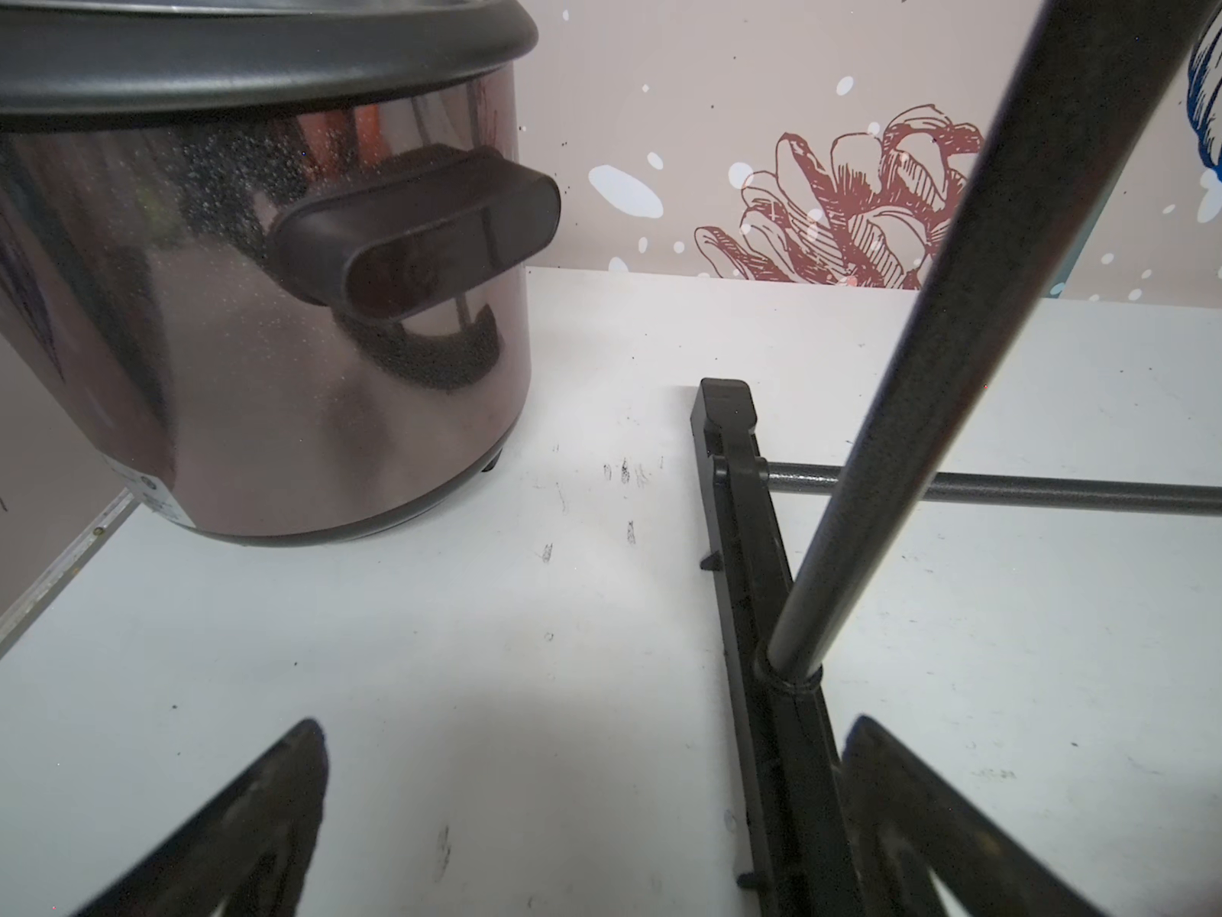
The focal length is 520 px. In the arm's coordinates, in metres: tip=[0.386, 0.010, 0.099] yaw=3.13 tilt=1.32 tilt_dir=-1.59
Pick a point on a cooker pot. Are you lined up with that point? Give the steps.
Cooker pot: at (208, 319)
Spot straight below the gripper: (576, 867)
Offset right in the picture ≈ -0.099 m
Offset up in the picture ≈ 0.087 m
Picture right, in the arm's axes = (cos(yaw), sin(yaw)) = (cos(3.13), sin(3.13)) = (-1.000, 0.012)
Picture up, in the arm's axes = (-sin(yaw), cos(yaw)) = (-0.012, -1.000)
Move = offset right × picture right + offset up × picture up = -0.099 × (-1.000, 0.012) + 0.087 × (-0.012, -1.000) = (0.098, -0.088) m
Goal = tip + move = (0.386, 0.010) + (0.098, -0.088) = (0.484, -0.078) m
Distance to move = √(0.098² + (-0.088)²) = 0.132 m
Lined up (within 0.02 m)? 0.132 ≥ 0.02, so no
